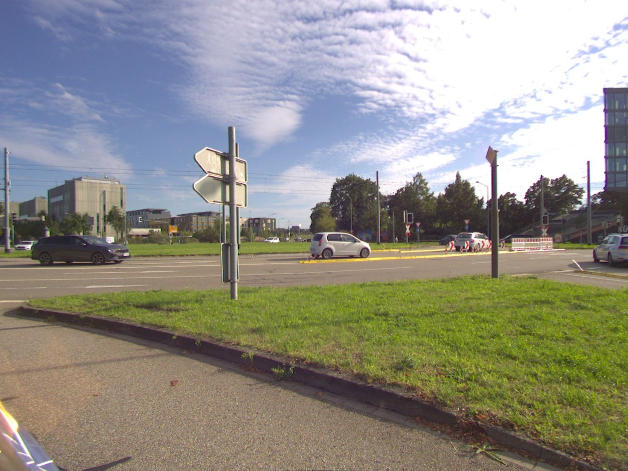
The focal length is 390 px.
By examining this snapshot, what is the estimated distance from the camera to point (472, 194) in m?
68.2

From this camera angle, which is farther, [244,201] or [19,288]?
[19,288]

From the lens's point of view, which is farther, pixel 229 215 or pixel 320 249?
pixel 320 249

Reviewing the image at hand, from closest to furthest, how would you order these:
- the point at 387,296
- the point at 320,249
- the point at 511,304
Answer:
the point at 511,304 < the point at 387,296 < the point at 320,249

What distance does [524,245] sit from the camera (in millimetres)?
32339

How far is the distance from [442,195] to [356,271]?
196 ft

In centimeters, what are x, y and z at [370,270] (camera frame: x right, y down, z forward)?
(228, 137, 1574)

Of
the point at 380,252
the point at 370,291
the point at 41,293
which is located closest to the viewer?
the point at 370,291

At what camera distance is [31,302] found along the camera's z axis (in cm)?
828

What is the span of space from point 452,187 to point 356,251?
51812mm

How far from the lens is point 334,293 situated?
28.1 ft

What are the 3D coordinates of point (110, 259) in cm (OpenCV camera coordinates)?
(-1011, 115, 1971)

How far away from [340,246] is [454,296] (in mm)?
13673

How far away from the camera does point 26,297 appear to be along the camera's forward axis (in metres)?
9.88

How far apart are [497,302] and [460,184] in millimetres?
63529

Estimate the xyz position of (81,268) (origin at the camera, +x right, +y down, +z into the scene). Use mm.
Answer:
(-10743, 1468, 18405)

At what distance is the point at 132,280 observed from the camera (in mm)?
13333

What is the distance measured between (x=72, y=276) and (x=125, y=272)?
1803 mm

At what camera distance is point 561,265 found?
17069 millimetres

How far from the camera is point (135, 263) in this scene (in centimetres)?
2107

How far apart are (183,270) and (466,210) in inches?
2299

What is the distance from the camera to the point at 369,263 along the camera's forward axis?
18.8 m

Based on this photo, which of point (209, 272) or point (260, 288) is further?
point (209, 272)
